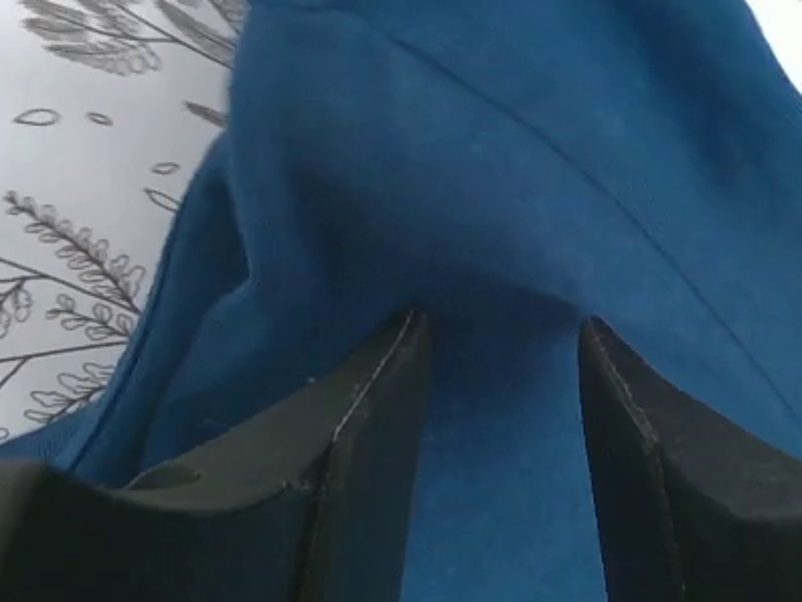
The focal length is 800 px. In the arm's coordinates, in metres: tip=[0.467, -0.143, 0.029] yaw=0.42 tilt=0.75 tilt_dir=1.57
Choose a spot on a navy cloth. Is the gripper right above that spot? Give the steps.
Navy cloth: pixel (521, 118)
Spot straight below the gripper: (492, 329)
Offset right in the image ≈ 0.005 m
Offset up in the image ≈ 0.039 m
Image right, in the arm's axes = (cos(yaw), sin(yaw)) = (cos(0.42), sin(0.42)) = (0.913, 0.408)
Image up, in the arm's axes = (-sin(yaw), cos(yaw)) = (-0.408, 0.913)
Move = offset right × image right + offset up × image up = 0.005 × (0.913, 0.408) + 0.039 × (-0.408, 0.913) = (-0.011, 0.038) m
New position = tip + move = (0.467, -0.143) + (-0.011, 0.038) = (0.456, -0.105) m
Length of the move = √((-0.011)² + 0.038²) = 0.040 m
Lined up (within 0.02 m)? 0.040 ≥ 0.02, so no
